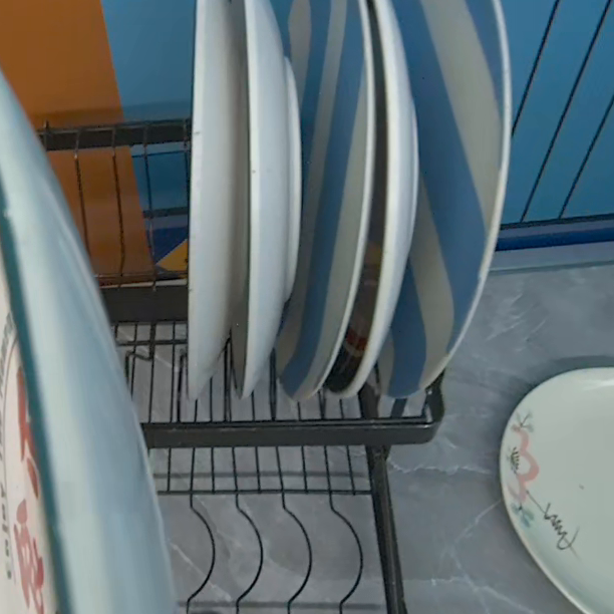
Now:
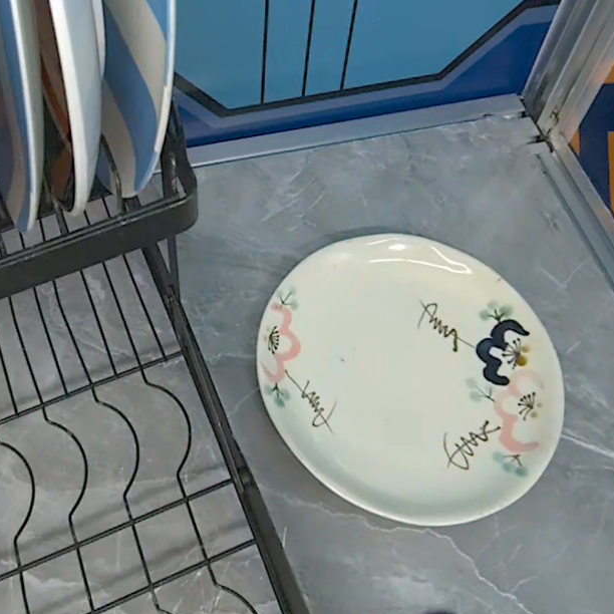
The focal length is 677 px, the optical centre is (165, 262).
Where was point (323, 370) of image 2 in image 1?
[563, 495]
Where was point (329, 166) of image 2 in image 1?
[549, 290]
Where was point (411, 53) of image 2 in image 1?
out of view
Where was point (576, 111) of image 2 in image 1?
out of view
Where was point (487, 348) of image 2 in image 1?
out of view
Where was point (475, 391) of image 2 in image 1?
out of view
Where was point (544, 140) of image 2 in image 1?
out of view
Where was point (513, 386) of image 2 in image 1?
out of view
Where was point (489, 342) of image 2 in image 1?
out of view
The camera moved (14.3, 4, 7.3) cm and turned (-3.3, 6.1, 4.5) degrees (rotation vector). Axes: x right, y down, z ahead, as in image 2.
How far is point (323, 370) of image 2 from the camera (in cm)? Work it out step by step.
Match in image 1: (563, 495)
Lens distortion: small, but non-square pixels can throw off triangulation
Depth ≈ 47.1 cm
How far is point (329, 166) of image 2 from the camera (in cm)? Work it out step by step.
Match in image 1: (549, 290)
Lens distortion: small
Without the rotation = (549, 290) rotated by (3.3, -6.1, -4.5) degrees = (459, 225)
Shift in x = 459 − 329 = 130 px
Pixels from centre = 459 − 165 = 294 px
Depth = (focal length × move right − pixels from centre × move ahead) / shift = (677 × 14.3 − 294 × 7.3) / 130 = (9681.1 − 2146.2) / 130 = 7534.9 / 130 = 58.0 cm
